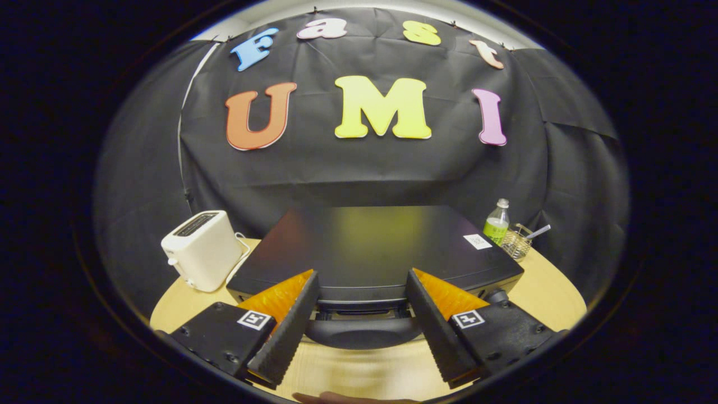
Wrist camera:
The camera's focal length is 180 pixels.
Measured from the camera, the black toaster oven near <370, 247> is 23 cm away.
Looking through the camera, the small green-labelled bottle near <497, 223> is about 34 cm away.
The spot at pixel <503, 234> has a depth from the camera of 34 cm.
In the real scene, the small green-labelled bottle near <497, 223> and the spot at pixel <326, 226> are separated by 37 cm, point to point.
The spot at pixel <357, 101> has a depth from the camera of 54 cm.
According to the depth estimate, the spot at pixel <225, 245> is 37 cm from the camera.
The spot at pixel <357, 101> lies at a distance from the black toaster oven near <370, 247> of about 58 cm.
